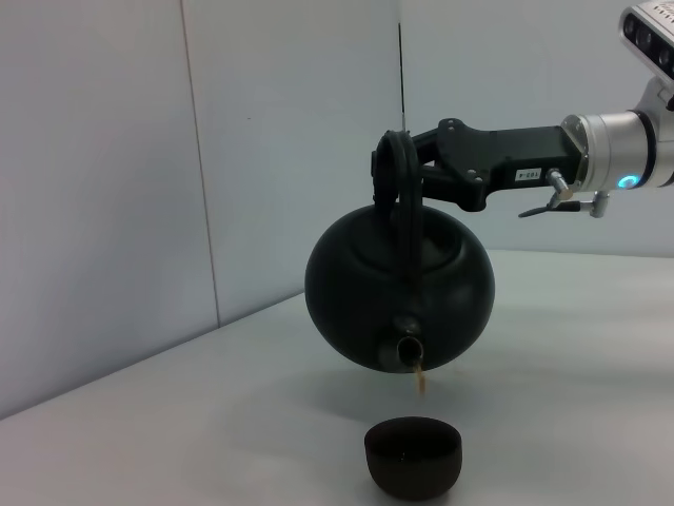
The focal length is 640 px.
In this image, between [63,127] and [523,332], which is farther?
[523,332]

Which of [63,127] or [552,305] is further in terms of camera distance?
[552,305]

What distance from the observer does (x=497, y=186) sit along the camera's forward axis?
1.408ft

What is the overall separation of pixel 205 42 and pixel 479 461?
0.465 meters

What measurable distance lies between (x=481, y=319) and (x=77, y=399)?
325 millimetres

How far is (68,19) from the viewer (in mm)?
517

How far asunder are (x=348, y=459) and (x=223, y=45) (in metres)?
0.441

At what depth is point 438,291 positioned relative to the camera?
0.383 meters

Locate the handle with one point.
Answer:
[399,190]

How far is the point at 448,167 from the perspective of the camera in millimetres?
413

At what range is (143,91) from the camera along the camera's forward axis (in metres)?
0.577

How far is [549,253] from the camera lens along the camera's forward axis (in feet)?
2.837

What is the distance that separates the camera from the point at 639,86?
76.5 cm

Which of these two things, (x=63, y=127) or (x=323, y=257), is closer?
(x=323, y=257)

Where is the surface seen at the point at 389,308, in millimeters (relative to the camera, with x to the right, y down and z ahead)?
(36, 32, 383)

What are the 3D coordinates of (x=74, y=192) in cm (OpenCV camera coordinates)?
(-21.1, -5.2, 53.4)

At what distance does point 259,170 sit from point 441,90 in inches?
12.98

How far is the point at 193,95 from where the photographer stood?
62.3cm
